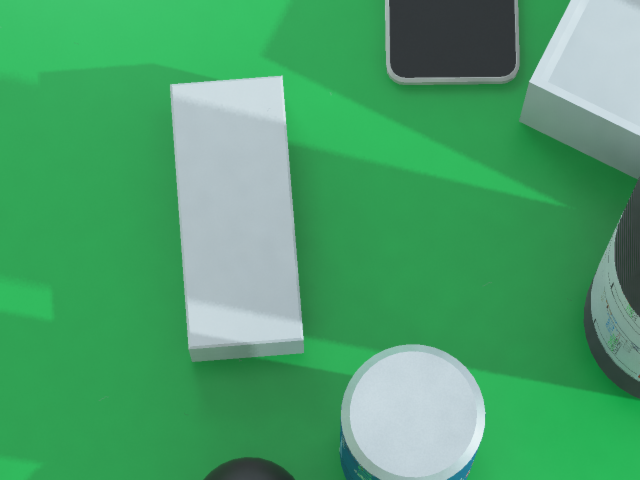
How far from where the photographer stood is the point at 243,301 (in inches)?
54.62

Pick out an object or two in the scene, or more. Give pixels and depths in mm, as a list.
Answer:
- can (411, 417): 1290 mm

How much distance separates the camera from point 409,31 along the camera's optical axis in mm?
1448

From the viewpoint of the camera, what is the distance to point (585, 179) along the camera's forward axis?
143.9 cm

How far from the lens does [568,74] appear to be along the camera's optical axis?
1448 mm

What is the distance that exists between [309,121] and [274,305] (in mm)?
111

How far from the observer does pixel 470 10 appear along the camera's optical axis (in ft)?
4.76

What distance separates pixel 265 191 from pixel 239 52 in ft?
0.30

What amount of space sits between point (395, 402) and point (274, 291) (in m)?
0.12

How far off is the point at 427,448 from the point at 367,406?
3.3 centimetres

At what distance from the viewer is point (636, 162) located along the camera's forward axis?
1.41m

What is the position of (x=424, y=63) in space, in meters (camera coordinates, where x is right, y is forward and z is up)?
(0.053, 1.444, 0.090)

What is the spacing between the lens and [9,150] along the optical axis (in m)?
1.44

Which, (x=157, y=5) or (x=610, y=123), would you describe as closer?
(x=610, y=123)

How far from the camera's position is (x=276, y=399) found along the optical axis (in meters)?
1.42

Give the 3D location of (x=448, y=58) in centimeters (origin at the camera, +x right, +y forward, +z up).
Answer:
(6.5, 144.4, 9.2)
